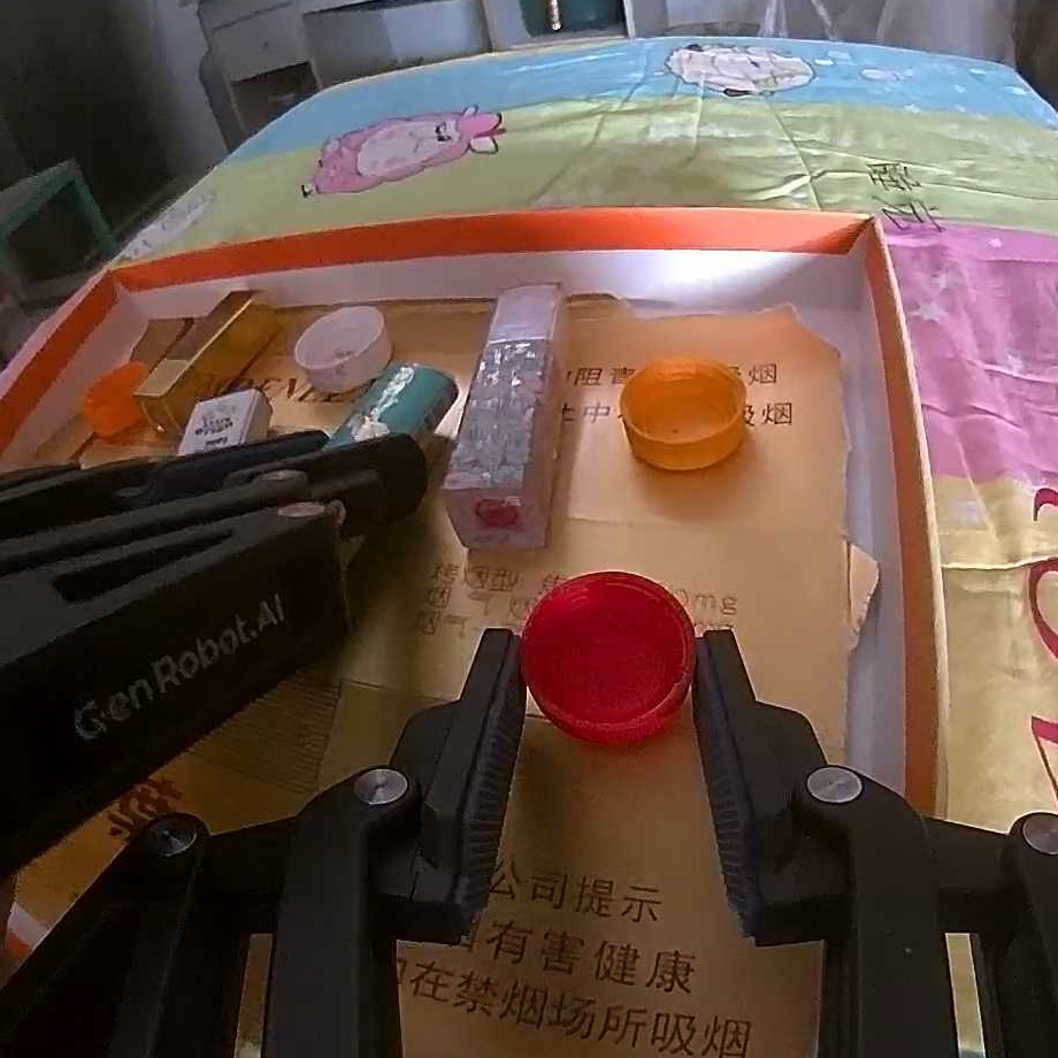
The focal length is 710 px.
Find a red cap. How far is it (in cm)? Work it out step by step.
Position in the image: (612, 671)
Edge pixels: (608, 572), (608, 745)
Span in pixels = 745 − 572 = 173 px
True span ≈ 3.1 cm
Distance from the camera = focal length × true span / span in pixels = 710 × 3.1 / 173 = 12.7 cm
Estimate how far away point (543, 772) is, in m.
0.124
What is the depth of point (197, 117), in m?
2.129
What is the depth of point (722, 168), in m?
0.277
